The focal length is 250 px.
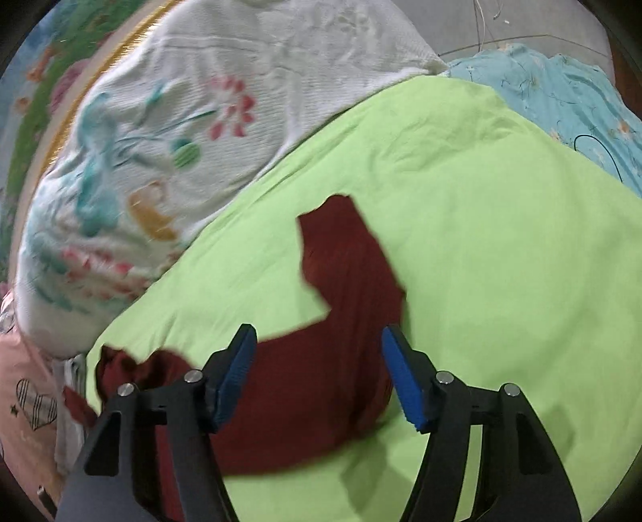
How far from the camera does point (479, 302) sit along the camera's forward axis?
155 millimetres

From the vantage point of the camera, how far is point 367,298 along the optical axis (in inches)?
8.22

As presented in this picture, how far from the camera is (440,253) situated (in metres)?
0.20

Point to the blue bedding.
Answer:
(562, 92)

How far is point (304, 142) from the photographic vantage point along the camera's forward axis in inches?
14.52

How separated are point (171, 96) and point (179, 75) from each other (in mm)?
41

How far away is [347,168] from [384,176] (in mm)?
55

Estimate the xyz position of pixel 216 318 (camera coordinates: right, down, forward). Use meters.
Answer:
(-0.131, 0.069, 0.296)

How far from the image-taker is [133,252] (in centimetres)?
39.3

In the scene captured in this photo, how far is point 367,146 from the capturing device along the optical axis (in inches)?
11.79

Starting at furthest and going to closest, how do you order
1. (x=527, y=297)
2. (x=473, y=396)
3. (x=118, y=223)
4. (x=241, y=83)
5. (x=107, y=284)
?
(x=107, y=284), (x=118, y=223), (x=241, y=83), (x=527, y=297), (x=473, y=396)

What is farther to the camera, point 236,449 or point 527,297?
point 236,449

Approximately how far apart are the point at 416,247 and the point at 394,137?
0.549 ft

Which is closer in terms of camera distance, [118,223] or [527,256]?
[527,256]

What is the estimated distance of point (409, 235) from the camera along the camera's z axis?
22.3 centimetres

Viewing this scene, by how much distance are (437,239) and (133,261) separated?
0.53 metres

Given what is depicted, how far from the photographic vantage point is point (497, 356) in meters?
0.13

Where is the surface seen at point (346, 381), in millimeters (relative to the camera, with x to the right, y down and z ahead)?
(23, 92, 179)
